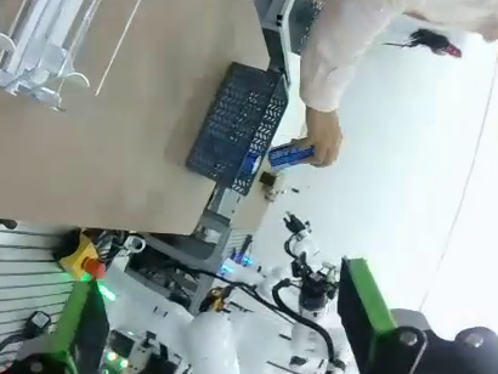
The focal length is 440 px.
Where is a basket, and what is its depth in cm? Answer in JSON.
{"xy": [244, 114], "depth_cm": 97.6}
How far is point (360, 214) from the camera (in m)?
4.170
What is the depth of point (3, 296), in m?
0.773
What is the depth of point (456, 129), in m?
4.098
